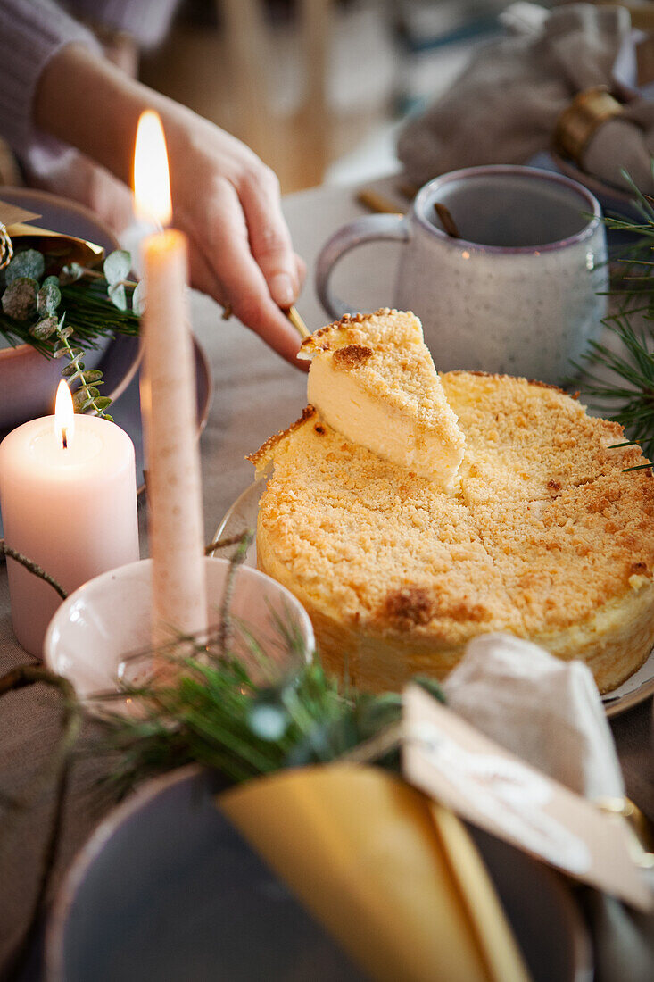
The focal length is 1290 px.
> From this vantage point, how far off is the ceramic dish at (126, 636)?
It's 46.2 cm away.
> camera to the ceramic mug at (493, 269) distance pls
The ceramic mug at (493, 269) sits about 61.0 cm away.
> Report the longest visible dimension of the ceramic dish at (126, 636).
It's about 9.2 cm long.
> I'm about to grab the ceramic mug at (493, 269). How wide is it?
I'd estimate 13.9 cm.
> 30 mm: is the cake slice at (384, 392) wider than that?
Yes
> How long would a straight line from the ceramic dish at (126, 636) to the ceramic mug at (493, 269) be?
Around 26.2 cm, point to point.
